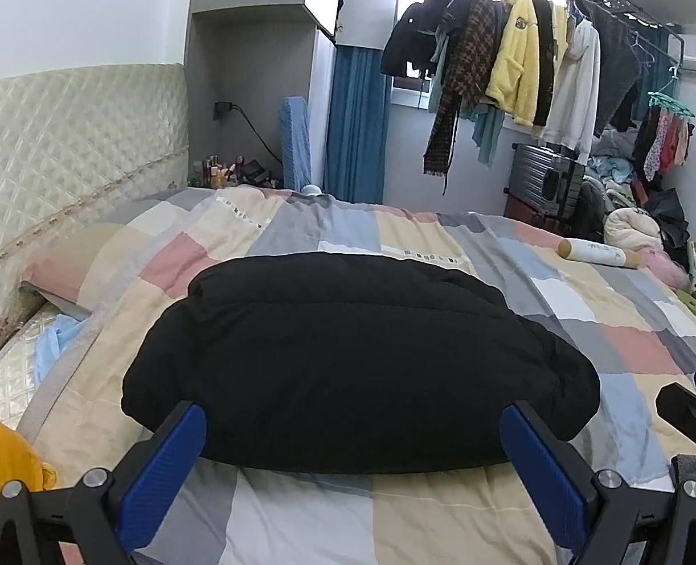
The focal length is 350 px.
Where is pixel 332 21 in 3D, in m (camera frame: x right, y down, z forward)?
(-0.085, -1.384, 1.472)

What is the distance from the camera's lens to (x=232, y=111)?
1.461 m

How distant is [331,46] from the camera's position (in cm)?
167.5

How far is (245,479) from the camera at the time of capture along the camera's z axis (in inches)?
13.03

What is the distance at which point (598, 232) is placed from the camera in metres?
1.821

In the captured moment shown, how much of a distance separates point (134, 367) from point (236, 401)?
10.3 cm

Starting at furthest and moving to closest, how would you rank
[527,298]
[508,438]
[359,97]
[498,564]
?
[359,97] > [527,298] > [498,564] > [508,438]

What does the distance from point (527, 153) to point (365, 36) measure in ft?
4.323

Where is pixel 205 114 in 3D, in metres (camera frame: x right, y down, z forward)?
(-0.619, -0.739, 1.314)

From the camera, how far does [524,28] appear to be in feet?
3.538

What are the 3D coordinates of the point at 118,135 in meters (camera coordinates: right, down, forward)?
(-0.636, -0.420, 0.762)

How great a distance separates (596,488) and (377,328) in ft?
0.963

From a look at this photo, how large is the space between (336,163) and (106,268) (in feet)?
6.278

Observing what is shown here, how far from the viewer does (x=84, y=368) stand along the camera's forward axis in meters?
0.413

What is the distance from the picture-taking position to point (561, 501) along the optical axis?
61 mm

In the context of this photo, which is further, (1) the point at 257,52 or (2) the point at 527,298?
(1) the point at 257,52

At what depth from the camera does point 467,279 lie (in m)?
0.530

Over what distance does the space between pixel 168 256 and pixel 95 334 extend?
23.5cm

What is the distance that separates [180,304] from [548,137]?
6.153ft

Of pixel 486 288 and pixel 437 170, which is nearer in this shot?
pixel 486 288

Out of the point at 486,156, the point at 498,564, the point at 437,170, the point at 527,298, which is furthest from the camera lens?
the point at 486,156

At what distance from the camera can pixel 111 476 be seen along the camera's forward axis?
0.200 ft

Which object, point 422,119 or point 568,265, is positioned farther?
point 422,119
